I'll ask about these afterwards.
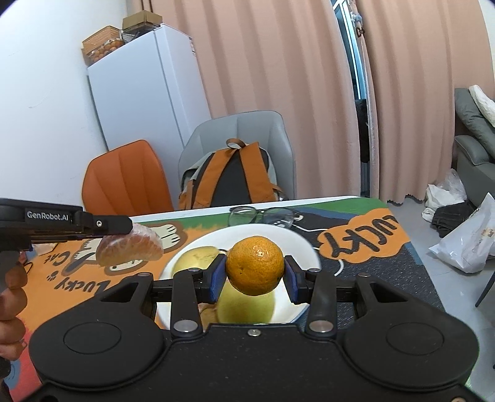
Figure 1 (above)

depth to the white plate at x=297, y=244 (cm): 30
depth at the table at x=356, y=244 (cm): 32
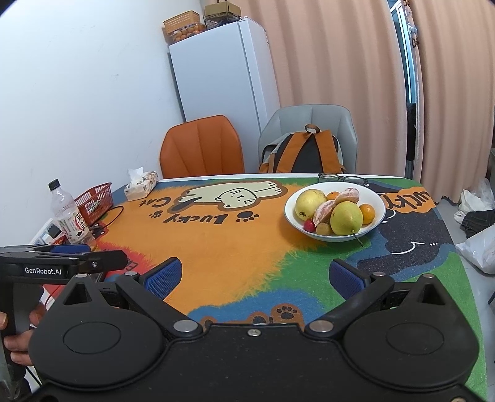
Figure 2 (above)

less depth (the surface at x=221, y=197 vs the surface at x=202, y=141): surface at x=221, y=197
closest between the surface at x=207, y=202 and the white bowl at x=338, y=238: white bowl at x=338, y=238
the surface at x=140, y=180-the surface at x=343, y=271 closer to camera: surface at x=343, y=271
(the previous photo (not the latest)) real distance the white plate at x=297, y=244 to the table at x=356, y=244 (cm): 10
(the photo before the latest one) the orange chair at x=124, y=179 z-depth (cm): 105
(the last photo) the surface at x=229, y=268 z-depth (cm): 40
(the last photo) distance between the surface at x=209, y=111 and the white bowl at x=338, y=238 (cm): 120
